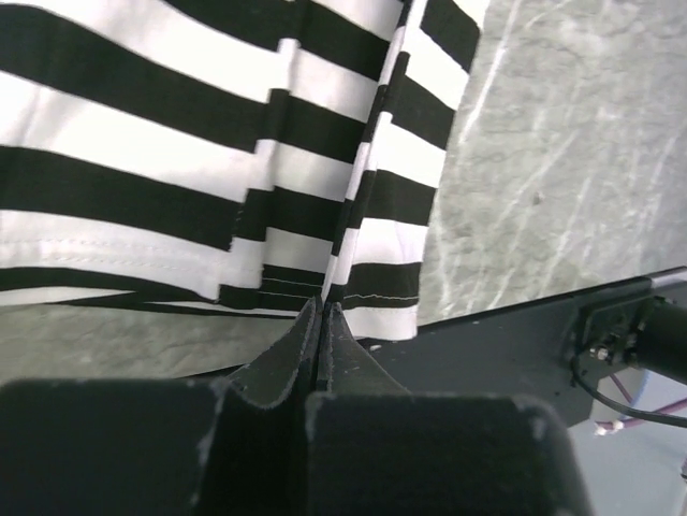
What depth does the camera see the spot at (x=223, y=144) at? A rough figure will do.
Depth: 16 centimetres.

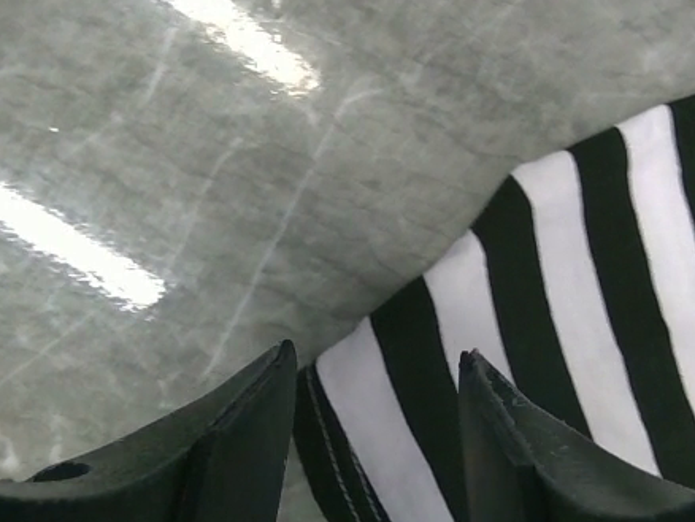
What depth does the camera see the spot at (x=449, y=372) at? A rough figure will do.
Depth: 19 centimetres.

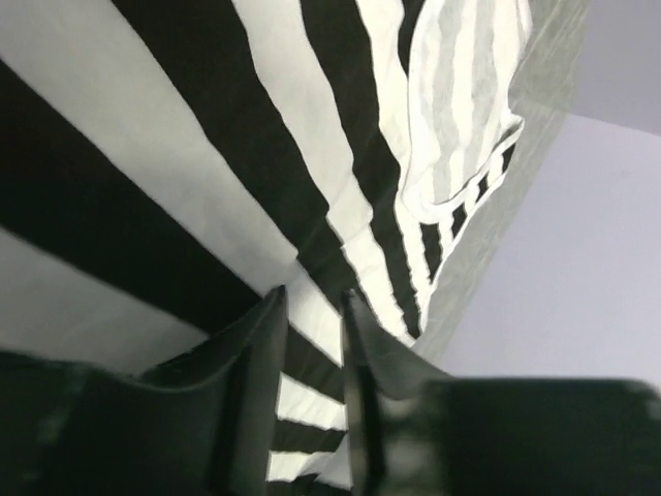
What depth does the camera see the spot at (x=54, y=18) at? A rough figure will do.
Depth: 6 centimetres.

